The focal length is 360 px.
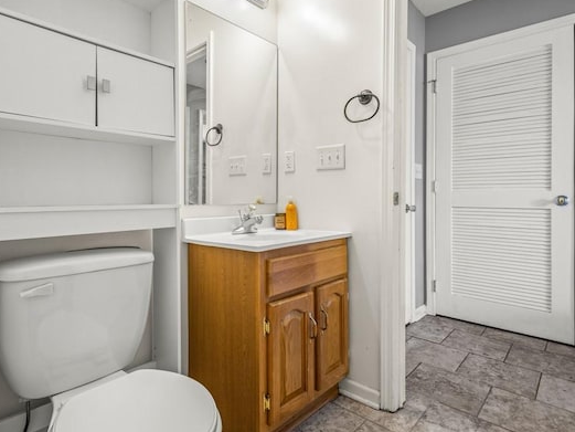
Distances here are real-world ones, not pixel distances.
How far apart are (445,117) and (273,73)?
1642 millimetres

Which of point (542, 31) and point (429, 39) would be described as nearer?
point (542, 31)

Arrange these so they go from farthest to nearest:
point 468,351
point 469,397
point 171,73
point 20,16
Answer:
point 468,351
point 469,397
point 171,73
point 20,16

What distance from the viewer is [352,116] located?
5.79 ft

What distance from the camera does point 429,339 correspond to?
2.61 meters

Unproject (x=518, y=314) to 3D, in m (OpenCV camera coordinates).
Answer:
(1.67, 0.71, 2.76)

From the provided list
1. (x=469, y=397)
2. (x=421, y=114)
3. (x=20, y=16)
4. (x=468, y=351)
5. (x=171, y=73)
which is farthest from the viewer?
(x=421, y=114)

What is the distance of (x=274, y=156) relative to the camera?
2064 millimetres

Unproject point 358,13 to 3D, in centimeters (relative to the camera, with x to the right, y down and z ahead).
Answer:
(33, -97, 174)

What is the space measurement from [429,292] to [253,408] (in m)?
2.23

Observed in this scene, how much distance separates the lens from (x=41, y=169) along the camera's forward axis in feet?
4.10

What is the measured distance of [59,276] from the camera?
108cm

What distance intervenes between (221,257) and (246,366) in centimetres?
41

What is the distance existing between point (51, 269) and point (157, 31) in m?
1.06

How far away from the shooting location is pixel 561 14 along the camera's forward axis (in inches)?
99.2

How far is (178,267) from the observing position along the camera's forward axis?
140 centimetres

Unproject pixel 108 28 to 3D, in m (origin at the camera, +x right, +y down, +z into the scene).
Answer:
(-0.73, -0.76, 1.42)

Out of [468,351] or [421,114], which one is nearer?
[468,351]

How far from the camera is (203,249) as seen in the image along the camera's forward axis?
59.0 inches

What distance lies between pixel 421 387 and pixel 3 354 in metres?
1.84

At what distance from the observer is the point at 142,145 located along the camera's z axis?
60.0 inches

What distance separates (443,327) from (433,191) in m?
1.07

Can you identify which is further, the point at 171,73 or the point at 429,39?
the point at 429,39
